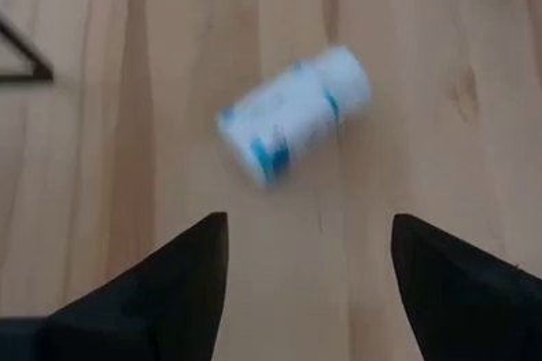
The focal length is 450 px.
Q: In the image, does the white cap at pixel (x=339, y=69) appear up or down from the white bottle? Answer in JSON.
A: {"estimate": "up"}
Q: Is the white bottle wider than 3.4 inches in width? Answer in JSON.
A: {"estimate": false}
